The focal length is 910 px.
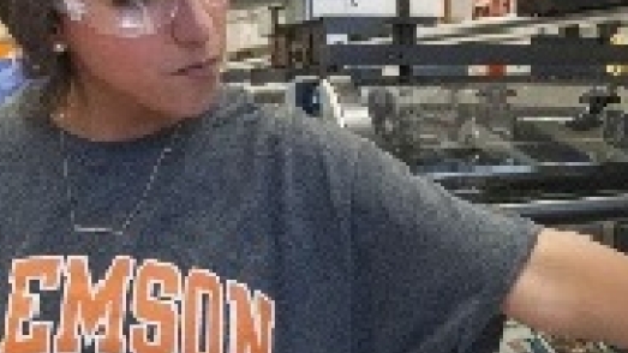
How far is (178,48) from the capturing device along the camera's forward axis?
0.81 metres

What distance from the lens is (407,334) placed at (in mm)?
823

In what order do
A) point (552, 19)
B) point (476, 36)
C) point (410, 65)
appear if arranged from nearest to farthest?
point (410, 65), point (552, 19), point (476, 36)

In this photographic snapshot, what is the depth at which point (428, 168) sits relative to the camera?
107 centimetres

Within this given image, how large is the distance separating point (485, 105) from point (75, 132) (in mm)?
501

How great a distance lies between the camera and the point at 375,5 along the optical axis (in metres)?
1.63

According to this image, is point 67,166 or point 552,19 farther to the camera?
point 552,19

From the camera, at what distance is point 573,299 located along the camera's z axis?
75 cm

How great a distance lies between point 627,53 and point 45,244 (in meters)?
0.76

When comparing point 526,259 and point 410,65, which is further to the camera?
point 410,65

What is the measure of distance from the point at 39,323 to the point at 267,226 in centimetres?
21

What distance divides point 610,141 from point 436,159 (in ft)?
0.83

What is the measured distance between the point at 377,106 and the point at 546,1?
532mm

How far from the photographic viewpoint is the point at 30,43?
0.88 meters

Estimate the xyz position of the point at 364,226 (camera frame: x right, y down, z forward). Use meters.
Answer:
(0.05, 0.05, 0.82)

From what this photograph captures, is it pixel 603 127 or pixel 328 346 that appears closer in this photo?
pixel 328 346

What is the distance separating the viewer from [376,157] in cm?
84

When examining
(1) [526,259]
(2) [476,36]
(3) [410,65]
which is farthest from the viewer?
(2) [476,36]

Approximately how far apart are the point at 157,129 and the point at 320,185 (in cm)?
16

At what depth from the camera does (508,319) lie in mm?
801

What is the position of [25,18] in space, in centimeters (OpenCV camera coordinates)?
(-26, -14, 86)

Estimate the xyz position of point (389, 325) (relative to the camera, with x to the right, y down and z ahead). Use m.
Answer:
(0.07, 0.14, 0.83)

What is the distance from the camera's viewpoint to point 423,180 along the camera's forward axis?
2.76 feet
